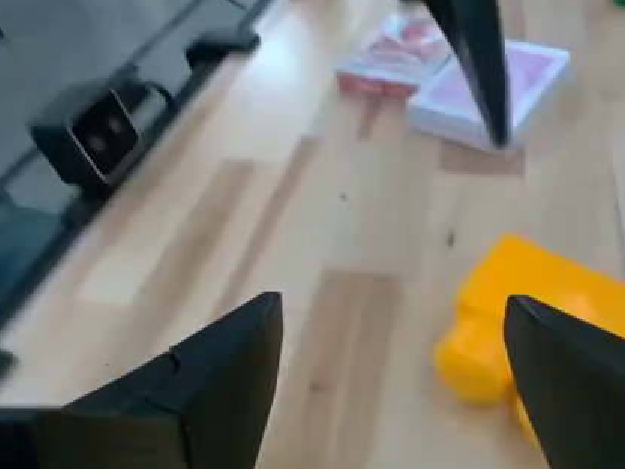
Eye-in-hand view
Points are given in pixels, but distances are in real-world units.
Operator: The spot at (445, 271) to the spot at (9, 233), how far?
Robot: It's about 24.7 cm.
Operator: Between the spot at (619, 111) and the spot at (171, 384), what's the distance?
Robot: 30.0 cm or so.
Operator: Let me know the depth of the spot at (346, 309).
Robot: Roughly 21.3 cm from the viewpoint.
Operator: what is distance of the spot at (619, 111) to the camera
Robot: I'd say 27.2 cm.
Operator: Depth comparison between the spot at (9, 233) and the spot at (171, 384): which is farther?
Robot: The spot at (9, 233) is deeper.
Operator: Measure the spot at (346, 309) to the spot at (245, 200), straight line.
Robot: I'd say 9.7 cm.
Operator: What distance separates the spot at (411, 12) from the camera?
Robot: 40.2 cm, roughly.
